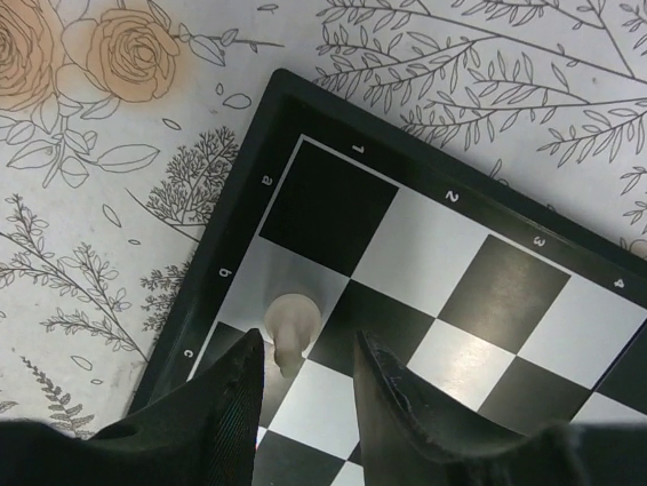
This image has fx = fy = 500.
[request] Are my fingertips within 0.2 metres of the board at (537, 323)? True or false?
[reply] True
